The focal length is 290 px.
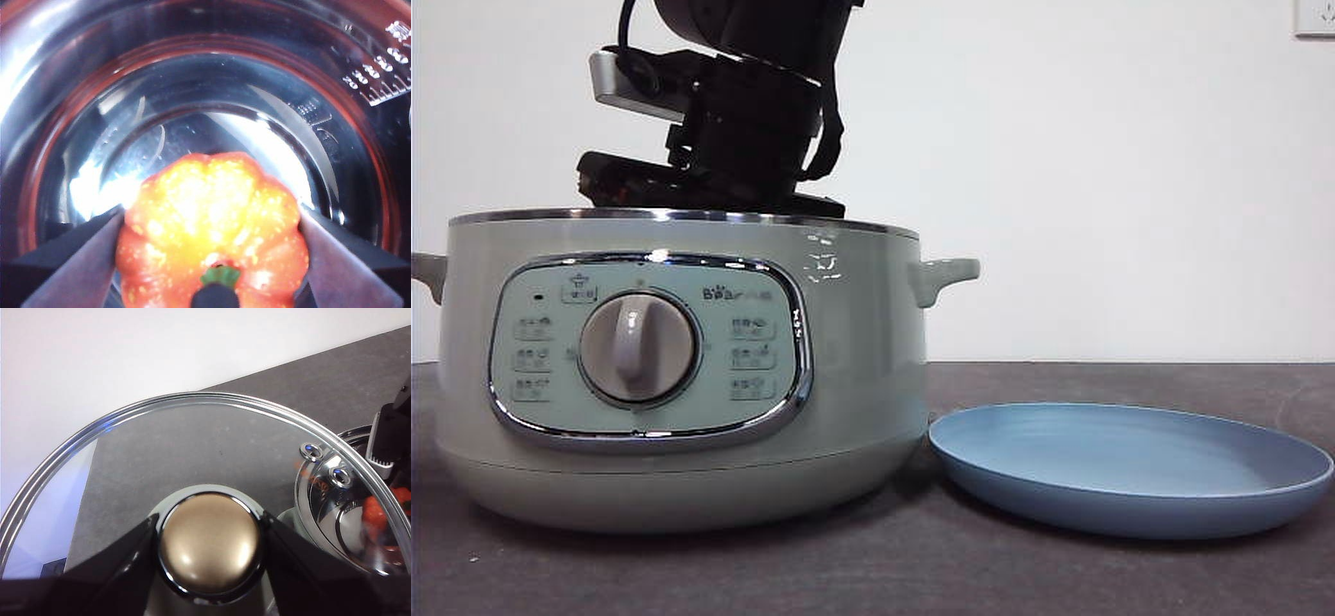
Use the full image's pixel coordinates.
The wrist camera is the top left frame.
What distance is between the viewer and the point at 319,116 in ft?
0.54

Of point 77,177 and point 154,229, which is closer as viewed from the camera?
point 154,229

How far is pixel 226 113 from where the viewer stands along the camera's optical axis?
0.18 m

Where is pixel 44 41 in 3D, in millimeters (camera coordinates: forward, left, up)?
(108, 62, 41)

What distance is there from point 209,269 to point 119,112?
10.2 cm

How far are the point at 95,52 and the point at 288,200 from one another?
101mm

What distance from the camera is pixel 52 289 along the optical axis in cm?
7.5

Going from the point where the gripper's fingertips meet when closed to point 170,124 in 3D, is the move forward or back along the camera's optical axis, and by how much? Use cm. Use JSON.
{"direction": "forward", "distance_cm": 4.2}

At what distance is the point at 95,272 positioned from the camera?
9.7cm

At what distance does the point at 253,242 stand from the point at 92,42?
10.2cm

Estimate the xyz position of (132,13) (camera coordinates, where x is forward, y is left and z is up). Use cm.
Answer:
(11.6, 3.1, 5.6)

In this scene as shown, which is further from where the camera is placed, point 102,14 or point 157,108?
point 157,108

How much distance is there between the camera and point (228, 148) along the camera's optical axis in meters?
0.18

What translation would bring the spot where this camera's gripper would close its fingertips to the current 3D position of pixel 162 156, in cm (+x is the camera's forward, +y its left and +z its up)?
(4.1, 2.9, 2.4)

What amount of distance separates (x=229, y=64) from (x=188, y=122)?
0.04 meters

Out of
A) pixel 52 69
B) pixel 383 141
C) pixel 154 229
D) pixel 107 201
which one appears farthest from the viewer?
pixel 107 201

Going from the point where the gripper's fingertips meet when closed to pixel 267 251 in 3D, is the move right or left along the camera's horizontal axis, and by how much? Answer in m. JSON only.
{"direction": "right", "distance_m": 0.020}

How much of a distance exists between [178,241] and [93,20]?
0.09 metres

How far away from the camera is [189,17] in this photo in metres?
0.12

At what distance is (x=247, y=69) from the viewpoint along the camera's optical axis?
0.16 meters

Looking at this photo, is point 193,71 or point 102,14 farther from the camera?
point 193,71

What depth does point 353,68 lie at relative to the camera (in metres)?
0.13

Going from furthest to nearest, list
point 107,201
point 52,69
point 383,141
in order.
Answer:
point 107,201 → point 383,141 → point 52,69

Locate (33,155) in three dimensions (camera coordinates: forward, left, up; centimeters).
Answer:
(13.6, 8.3, -0.1)

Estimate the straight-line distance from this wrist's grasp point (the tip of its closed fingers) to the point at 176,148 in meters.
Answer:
0.06

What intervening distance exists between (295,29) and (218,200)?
0.272ft

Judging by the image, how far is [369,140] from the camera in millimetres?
148
